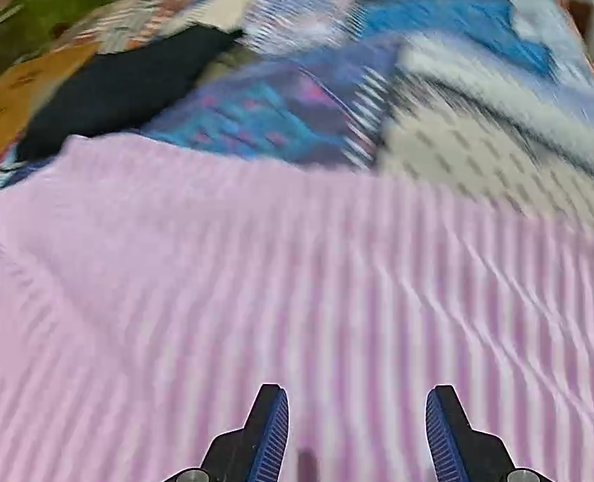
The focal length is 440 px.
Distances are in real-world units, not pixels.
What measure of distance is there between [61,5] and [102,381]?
5.640 ft

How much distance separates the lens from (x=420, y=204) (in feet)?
0.785

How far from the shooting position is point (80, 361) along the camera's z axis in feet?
0.596

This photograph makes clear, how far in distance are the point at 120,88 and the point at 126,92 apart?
0.018 metres

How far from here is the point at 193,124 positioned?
0.333 m

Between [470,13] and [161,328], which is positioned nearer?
[161,328]

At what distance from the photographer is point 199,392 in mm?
164

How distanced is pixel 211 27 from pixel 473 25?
0.327 meters

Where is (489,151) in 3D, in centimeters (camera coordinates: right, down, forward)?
(12.7, -6.4, 27.0)

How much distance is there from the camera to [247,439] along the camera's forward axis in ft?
0.298

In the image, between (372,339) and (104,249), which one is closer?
(372,339)

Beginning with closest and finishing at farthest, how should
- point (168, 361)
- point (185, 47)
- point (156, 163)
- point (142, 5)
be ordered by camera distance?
1. point (168, 361)
2. point (156, 163)
3. point (185, 47)
4. point (142, 5)

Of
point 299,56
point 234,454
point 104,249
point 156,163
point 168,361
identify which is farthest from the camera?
point 299,56

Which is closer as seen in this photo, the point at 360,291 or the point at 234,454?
the point at 234,454

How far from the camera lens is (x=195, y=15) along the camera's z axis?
2.195 feet

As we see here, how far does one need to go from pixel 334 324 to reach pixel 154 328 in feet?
0.273

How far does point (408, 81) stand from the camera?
0.305m

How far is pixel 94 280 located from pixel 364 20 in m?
0.519

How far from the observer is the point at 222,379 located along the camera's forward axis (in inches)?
6.64

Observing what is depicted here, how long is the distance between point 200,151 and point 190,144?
0.043ft

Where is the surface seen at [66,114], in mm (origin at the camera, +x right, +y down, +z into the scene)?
(-265, -150, 436)

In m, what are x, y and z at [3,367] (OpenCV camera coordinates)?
(-0.153, 0.058, 0.180)

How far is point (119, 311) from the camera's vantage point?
0.671ft
